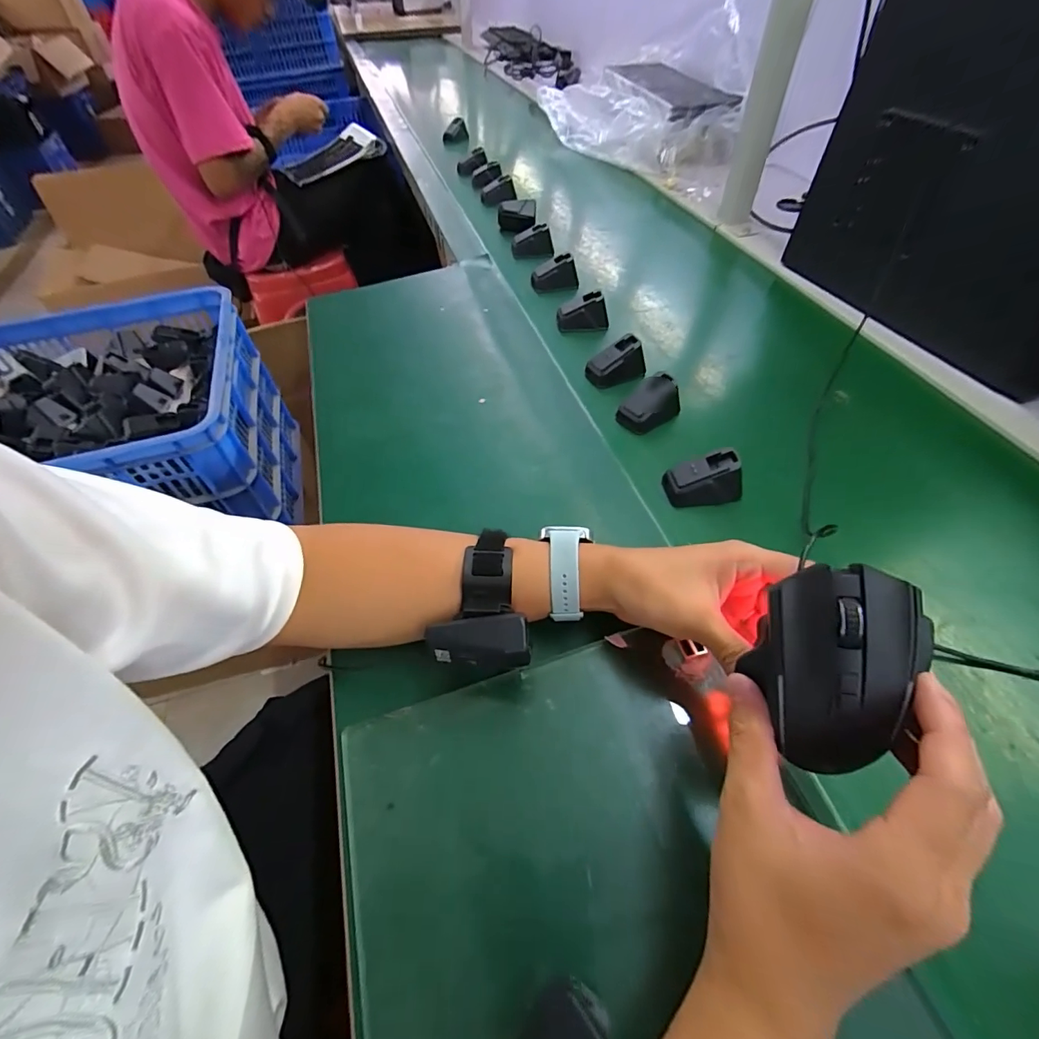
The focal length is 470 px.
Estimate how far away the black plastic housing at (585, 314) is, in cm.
62.7
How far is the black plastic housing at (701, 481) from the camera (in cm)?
44.2
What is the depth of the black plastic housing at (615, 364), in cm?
55.6
